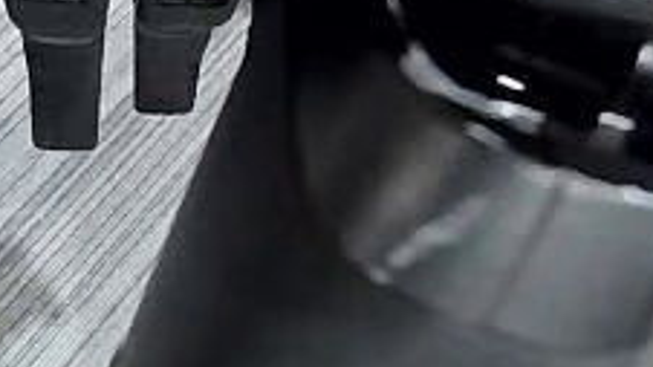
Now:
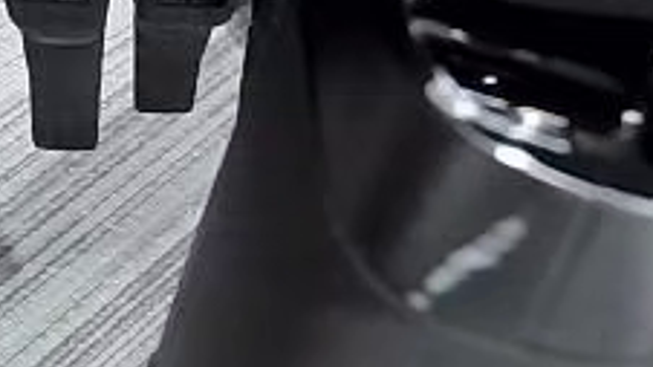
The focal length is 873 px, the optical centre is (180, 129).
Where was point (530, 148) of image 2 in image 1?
moved
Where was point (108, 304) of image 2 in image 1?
[42, 184]
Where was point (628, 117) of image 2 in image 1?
on the gripper
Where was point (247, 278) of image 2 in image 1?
on the gripper
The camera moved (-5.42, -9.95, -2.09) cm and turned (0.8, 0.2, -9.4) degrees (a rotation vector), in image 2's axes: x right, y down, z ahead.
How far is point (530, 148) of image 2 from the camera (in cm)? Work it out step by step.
Same point in image 1: it moved, so can't triangulate
Depth by eye ≈ 6.0 cm
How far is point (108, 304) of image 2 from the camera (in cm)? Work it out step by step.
Same point in image 1: (42, 184)
Lens distortion: small
With the camera's turn undone = (42, 184) rotated by (-0.8, -0.2, 9.4) degrees = (31, 173)
Shift in y = 173 - 304 = -131 px
Pixels from centre = 173 - 129 = 44 px
Depth = (focal length * move down - pixels from centre * move ahead) / shift = (873 * (-9.95) - 44 * (-2.09)) / (-131) = (-8686.35 - (-91.96)) / (-131) = -8594.39 / (-131) = 65.6 cm
